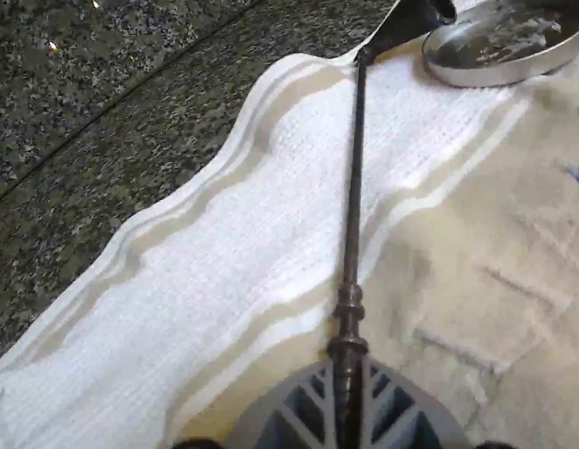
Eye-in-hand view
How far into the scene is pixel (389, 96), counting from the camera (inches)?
approx. 8.3 in

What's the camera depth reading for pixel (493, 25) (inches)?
approx. 8.3 in

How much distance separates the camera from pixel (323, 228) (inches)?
approx. 6.4 in

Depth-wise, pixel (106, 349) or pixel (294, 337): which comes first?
pixel (294, 337)

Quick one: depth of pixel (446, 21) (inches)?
approx. 8.2 in

